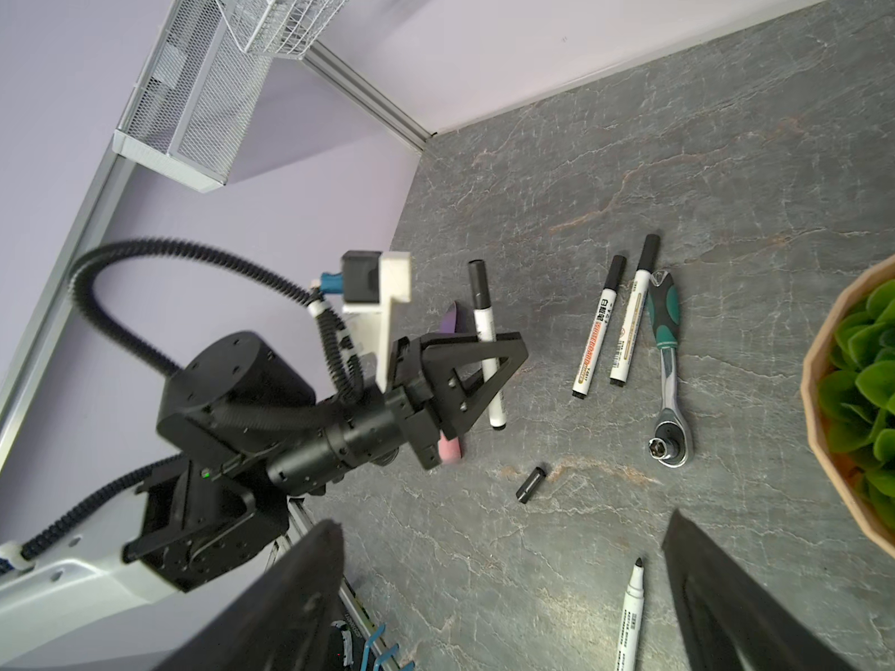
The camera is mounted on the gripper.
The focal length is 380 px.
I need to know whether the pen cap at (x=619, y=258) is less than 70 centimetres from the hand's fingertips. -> Yes
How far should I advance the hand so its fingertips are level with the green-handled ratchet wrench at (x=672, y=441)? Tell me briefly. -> Estimated 15.7 centimetres.
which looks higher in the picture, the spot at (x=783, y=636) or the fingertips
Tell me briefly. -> The fingertips are higher in the picture.
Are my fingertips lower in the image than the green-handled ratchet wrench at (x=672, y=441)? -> Yes.
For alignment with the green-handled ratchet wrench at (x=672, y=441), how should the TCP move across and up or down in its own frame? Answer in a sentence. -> Move the gripper 12.7 centimetres to the right and 11.0 centimetres down.
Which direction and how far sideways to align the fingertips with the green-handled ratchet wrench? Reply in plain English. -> 12.7 centimetres to the right to line up with the green-handled ratchet wrench.
